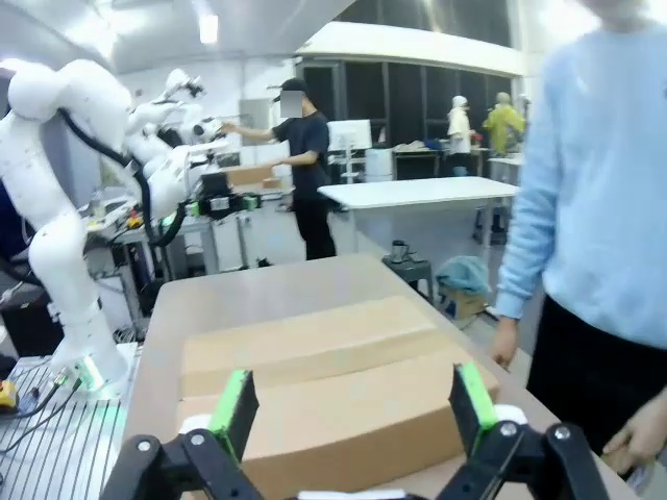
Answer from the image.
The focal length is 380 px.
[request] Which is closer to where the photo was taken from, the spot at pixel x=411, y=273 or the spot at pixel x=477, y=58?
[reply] the spot at pixel x=411, y=273
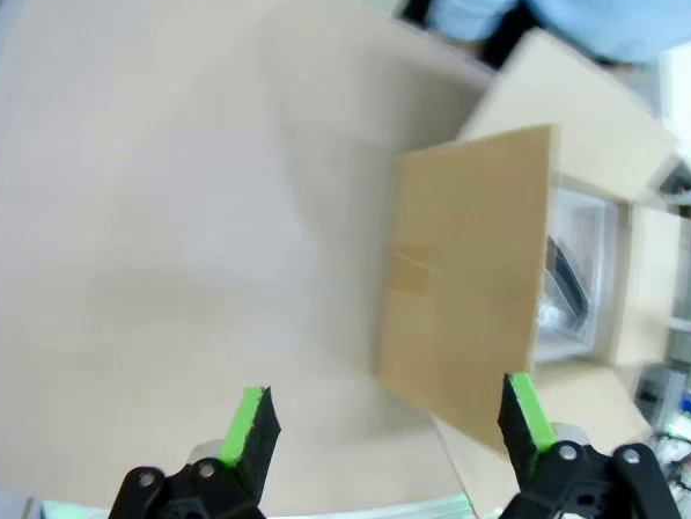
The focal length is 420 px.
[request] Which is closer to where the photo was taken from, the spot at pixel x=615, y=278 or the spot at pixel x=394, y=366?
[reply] the spot at pixel x=394, y=366
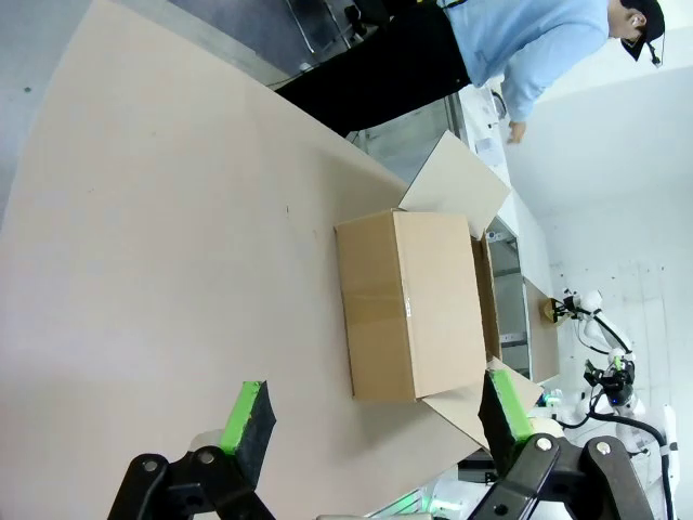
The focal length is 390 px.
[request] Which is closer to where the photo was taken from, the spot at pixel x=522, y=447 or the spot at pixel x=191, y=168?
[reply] the spot at pixel x=522, y=447
